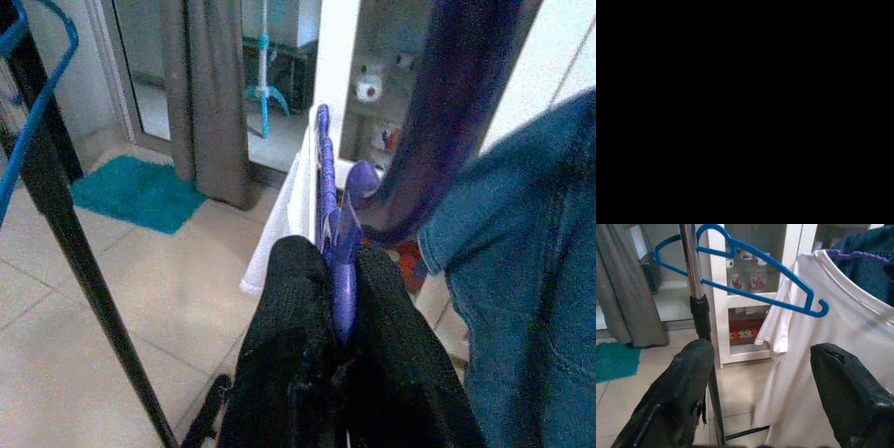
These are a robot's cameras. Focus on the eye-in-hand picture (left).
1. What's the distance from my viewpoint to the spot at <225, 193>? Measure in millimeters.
1217
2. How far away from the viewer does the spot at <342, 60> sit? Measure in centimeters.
58.9
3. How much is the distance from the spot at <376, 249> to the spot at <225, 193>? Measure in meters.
1.166
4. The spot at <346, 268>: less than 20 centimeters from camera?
yes
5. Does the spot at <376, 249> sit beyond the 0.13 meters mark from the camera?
no
